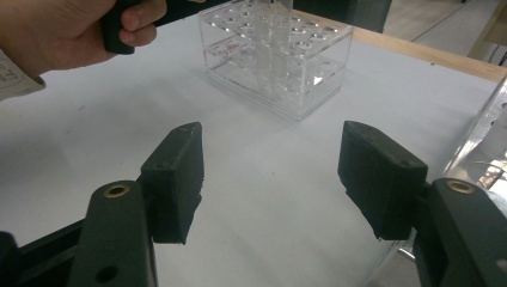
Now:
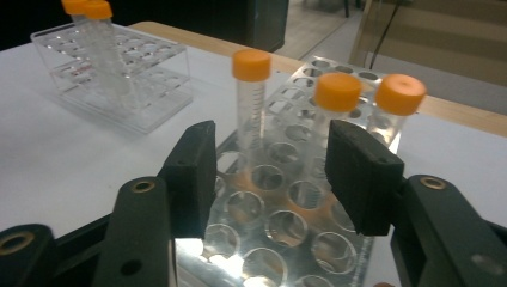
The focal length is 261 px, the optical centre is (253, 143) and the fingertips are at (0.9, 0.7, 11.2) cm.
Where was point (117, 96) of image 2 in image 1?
[271, 78]
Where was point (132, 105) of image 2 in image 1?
[286, 89]
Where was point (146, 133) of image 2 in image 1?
[299, 120]
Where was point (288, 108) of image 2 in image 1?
out of view
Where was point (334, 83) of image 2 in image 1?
out of view
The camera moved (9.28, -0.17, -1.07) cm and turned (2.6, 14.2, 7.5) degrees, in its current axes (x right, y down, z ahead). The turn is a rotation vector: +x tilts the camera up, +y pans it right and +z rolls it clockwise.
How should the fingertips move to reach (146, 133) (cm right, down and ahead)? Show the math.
Same point in image 1: (299, 120)
Lens distortion: small
Without the rotation = (299, 120) rotated by (-2.6, -14.2, -7.5) degrees = (231, 131)
Shift in x = 231 - 146 = 85 px
Pixels from centre = 231 - 253 = -22 px
Depth = (focal length * move right - pixels from centre * move ahead) / shift = (261 * 9.28 - (-22) * (-1.07)) / 85 = (2422.08 - 23.54) / 85 = 2398.54 / 85 = 28.2 cm
Right of the camera = (x - centre x) * depth / focal length = (146 - 253) * 28.2 / 261 = -11.6 cm
Down from the camera = (y - centre y) * depth / focal length = (133 - 143) * 28.2 / 261 = -1.1 cm
From the fingertips = (right, down, depth) - fingertips = (-11.6, -1.1, 28.2) - (0.9, 0.7, 11.2) = (-12.5, -1.8, 17.0) cm
If I closed now, would that point be between the fingertips? no
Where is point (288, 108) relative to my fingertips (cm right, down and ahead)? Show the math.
Same point in image 1: out of view, so can't triangulate
Depth by eye ≈ 20.2 cm
Right of the camera = (x - centre x) * depth / focal length = (288 - 253) * 20.2 / 261 = 2.7 cm
Down from the camera = (y - centre y) * depth / focal length = (108 - 143) * 20.2 / 261 = -2.7 cm
From the fingertips = (right, down, depth) - fingertips = (2.7, -2.7, 20.2) - (0.9, 0.7, 11.2) = (1.8, -3.4, 9.0) cm
If I closed now, would that point be between the fingertips? no
